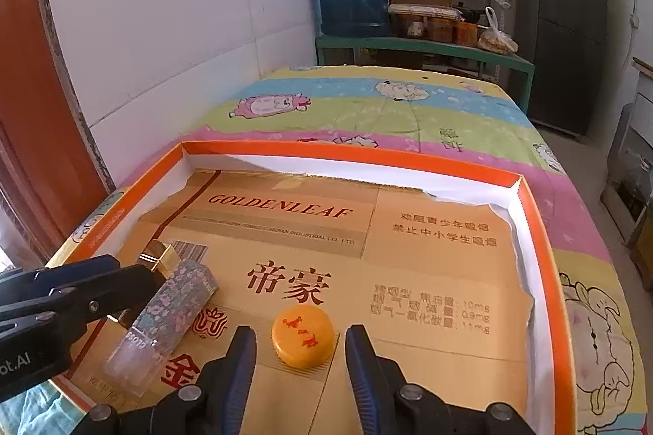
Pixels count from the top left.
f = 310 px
Give your best guess for how wide the orange lid at (304, 337) is. Measure in millimetres.
About 30 millimetres.

dist the tray at (541, 256) to the floral box at (171, 309)? Measure in millimetres.
About 209 millimetres.

